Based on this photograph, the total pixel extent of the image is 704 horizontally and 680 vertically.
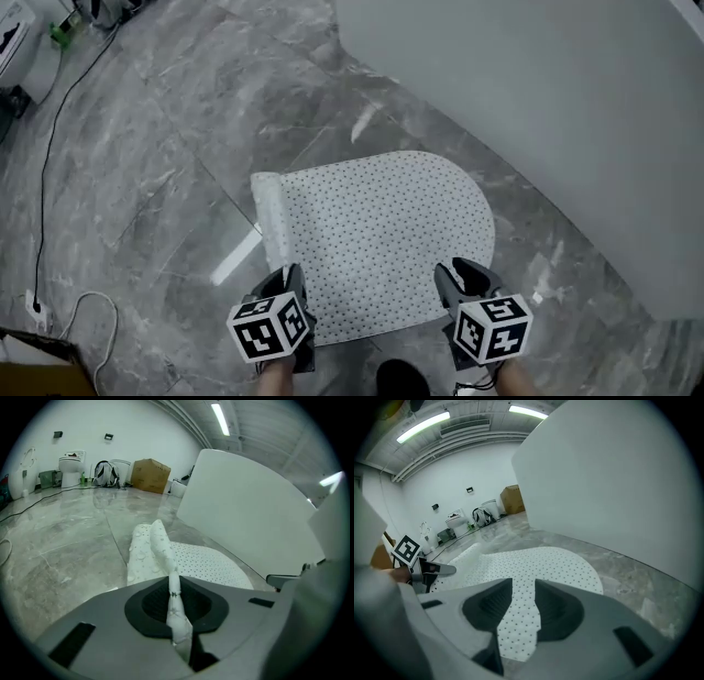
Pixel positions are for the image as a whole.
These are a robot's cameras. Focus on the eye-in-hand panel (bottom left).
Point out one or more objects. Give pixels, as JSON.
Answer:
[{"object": "ridge", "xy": [155, 545]}]

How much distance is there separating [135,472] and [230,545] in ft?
7.569

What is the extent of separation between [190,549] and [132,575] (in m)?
0.220

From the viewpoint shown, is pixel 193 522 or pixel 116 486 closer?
pixel 193 522

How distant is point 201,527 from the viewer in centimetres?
55.8

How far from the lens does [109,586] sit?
12.8cm

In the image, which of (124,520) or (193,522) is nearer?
(124,520)

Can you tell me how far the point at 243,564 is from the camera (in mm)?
399

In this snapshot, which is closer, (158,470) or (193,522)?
(193,522)

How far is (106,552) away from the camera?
0.187m

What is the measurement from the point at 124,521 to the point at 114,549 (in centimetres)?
18.9

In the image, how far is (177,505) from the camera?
112.2 cm

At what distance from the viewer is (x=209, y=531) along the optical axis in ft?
1.733

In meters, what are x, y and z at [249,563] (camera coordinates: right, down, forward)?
(0.471, 0.163, 0.399)

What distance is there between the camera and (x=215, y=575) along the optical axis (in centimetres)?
22.6

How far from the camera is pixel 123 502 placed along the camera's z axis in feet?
1.797

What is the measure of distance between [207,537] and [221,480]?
37.5cm

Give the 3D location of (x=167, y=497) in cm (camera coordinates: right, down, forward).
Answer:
(-15.1, -80.8, 157.6)
